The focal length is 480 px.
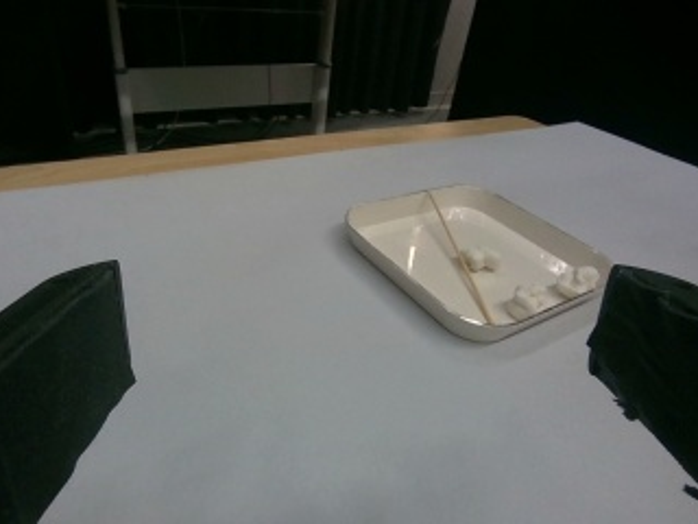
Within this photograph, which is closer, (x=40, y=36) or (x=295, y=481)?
(x=295, y=481)

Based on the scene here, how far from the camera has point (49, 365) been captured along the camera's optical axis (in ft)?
0.207

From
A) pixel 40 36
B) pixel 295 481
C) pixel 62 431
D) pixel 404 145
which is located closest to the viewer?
pixel 62 431

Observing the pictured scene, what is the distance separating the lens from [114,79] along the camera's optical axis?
1532 millimetres

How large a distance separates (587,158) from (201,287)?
49.0cm

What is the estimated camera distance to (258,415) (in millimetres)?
217

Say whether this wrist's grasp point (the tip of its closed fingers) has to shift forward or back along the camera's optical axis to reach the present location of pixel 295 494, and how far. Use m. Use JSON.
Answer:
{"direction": "forward", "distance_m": 0.075}

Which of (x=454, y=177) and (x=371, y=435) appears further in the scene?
(x=454, y=177)

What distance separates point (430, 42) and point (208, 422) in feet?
8.538

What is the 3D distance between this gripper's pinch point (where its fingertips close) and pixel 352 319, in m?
0.171

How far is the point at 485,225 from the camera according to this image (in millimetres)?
399

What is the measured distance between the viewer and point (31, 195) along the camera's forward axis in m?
0.351

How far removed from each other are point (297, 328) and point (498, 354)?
0.115 metres

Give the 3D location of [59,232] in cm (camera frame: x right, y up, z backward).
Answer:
(-20.3, 2.1, -31.6)

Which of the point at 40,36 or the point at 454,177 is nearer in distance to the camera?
the point at 454,177

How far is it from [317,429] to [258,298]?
0.098 m

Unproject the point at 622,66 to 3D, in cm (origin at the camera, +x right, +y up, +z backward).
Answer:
(54.1, 38.7, -97.6)

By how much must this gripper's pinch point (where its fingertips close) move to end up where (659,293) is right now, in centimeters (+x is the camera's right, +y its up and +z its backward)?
(4.7, 0.3, 3.7)

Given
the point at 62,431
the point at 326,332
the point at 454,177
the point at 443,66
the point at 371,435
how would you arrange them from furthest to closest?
1. the point at 443,66
2. the point at 454,177
3. the point at 326,332
4. the point at 371,435
5. the point at 62,431

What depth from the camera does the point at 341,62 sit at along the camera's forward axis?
228.6cm

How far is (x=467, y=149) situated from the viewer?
55.4 centimetres

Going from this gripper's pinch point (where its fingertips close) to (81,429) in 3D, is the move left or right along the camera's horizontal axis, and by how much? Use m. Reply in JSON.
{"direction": "left", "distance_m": 0.043}

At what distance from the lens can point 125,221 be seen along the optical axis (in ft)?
1.108

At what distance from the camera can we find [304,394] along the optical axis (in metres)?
0.232

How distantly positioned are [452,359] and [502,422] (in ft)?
0.142

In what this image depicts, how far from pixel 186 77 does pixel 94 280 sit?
5.847 feet

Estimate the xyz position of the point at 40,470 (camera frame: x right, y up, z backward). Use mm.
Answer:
(-42, -29, -61)
